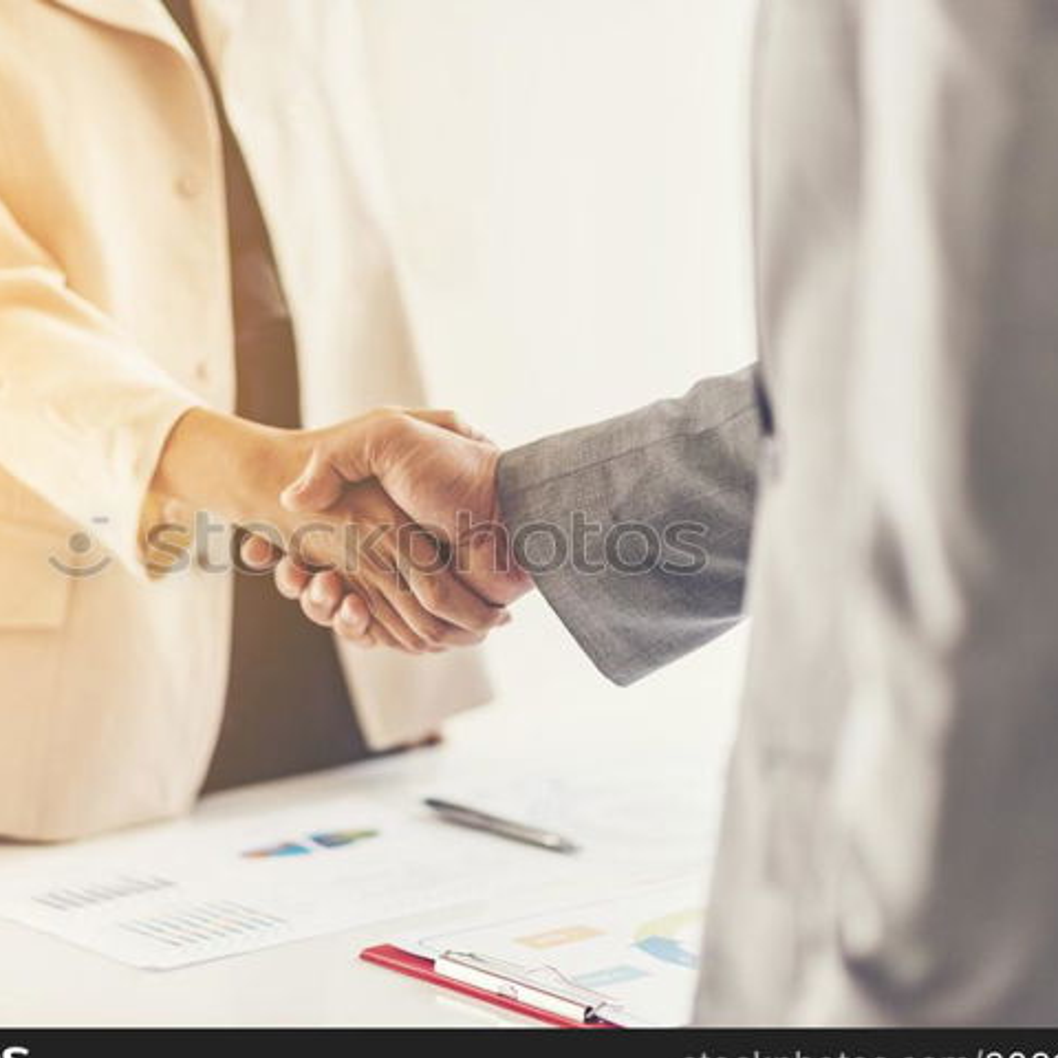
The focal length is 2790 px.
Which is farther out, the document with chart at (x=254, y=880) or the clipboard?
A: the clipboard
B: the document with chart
B
